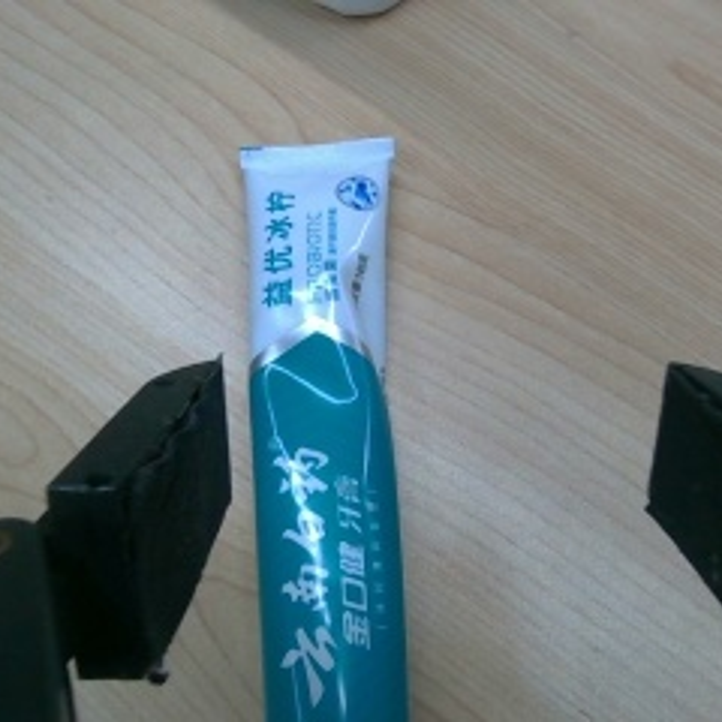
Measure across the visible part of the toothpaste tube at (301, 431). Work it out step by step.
Physical size ≈ 3.3 cm
Endpoints: (252, 433), (388, 429)
Size in pixels = √((388 − 252)² + (433 − 429)²) = 136 px
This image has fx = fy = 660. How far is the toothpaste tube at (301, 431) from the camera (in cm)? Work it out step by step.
Depth = focal length × physical size ÷ size in pixels = 660 × 3.3 ÷ 136 = 16.0 cm
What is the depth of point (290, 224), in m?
0.18
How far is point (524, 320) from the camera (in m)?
0.19
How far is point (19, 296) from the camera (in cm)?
18.6
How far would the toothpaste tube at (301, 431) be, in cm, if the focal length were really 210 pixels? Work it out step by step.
Depth = focal length × physical size ÷ size in pixels = 210 × 3.3 ÷ 136 = 5.1 cm
